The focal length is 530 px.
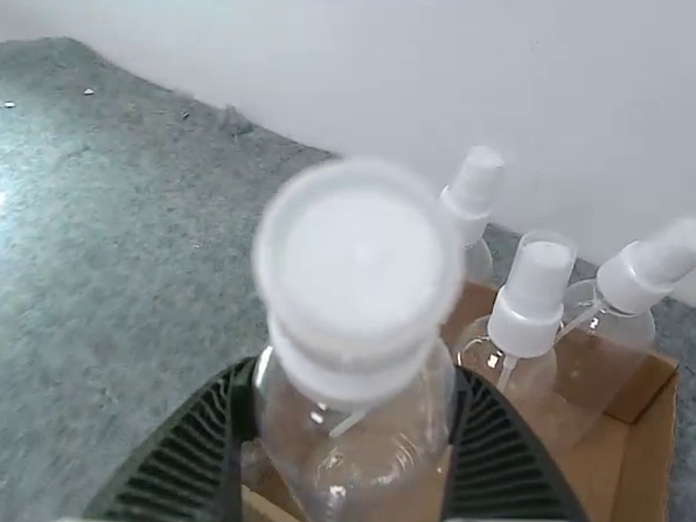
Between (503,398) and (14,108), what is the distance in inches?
20.68

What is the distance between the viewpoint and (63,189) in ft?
1.33

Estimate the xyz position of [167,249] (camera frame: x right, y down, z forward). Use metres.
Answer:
(-0.124, -0.008, 0.364)

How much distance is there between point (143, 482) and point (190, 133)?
42.0cm

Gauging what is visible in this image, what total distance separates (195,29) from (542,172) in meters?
0.30

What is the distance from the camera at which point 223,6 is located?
1.363 feet

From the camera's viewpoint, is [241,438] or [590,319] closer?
[241,438]

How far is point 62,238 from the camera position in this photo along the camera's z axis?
366 mm

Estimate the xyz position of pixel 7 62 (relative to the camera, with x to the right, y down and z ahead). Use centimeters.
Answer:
(-34.5, -20.1, 54.0)

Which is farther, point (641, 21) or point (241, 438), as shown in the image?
point (641, 21)

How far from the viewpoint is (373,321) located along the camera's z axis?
2.83 inches

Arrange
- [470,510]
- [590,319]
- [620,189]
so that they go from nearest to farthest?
[470,510] → [590,319] → [620,189]

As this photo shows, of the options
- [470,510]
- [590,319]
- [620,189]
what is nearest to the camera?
[470,510]

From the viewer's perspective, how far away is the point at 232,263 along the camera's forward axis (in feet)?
1.17

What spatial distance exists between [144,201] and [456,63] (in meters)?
0.24

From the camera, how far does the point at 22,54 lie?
551 mm

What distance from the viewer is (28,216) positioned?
0.38 metres

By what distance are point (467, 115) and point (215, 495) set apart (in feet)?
1.06

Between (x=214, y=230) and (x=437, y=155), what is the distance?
0.17 m

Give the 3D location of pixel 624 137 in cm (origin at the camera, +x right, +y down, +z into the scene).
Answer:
(16.5, -7.4, 31.5)

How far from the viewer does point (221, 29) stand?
432 millimetres

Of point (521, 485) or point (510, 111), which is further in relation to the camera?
point (510, 111)

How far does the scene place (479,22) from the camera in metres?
0.32
